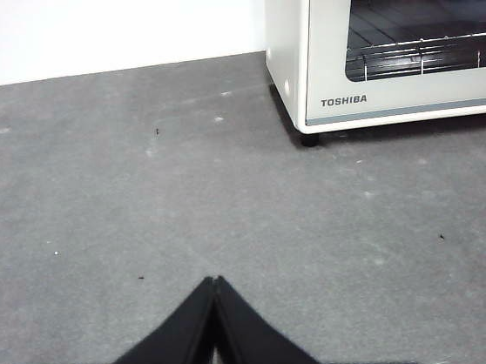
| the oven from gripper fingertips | 0.292 metres |
